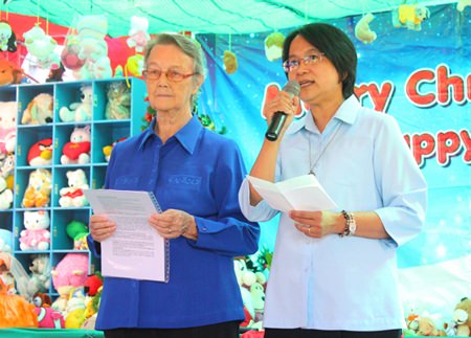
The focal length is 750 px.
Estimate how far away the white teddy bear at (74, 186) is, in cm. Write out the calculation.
Edge pixels: (78, 168), (78, 207)
Physical size ≈ 31.2 cm
Size in the image = 207 − 168 = 39 px
Depth = focal length × physical size / size in the image = 750 × 31.2 / 39 = 600.0 cm
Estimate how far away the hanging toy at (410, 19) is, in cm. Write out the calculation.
Edge pixels: (392, 16), (429, 16)
Physical size ≈ 23.8 cm
Size in the image = 429 − 392 = 37 px
Depth = focal length × physical size / size in the image = 750 × 23.8 / 37 = 482.4 cm
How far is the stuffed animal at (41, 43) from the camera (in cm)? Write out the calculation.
Edge pixels: (26, 31), (58, 64)
Physical size ≈ 33.2 cm
Size in the image = √((58 − 26)² + (64 − 31)²) = 46 px
Depth = focal length × physical size / size in the image = 750 × 33.2 / 46 = 541.3 cm
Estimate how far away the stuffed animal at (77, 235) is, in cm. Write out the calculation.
Edge pixels: (77, 220), (77, 250)
Physical size ≈ 24.2 cm
Size in the image = 250 − 220 = 30 px
Depth = focal length × physical size / size in the image = 750 × 24.2 / 30 = 605.0 cm
